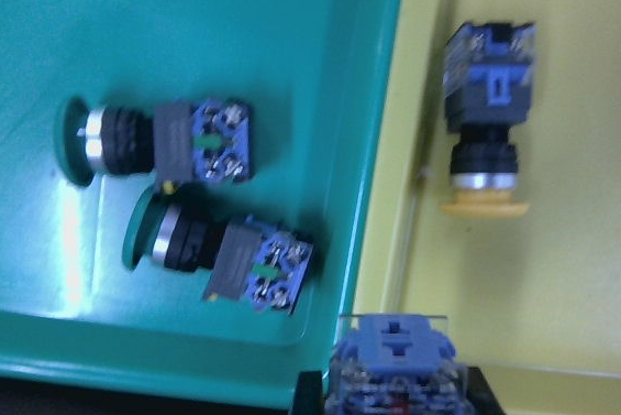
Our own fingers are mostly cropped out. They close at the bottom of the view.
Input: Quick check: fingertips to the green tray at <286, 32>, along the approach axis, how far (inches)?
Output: 3.4in
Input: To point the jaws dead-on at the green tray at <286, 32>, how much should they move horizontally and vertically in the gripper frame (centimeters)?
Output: 4.1cm left; 13.1cm up
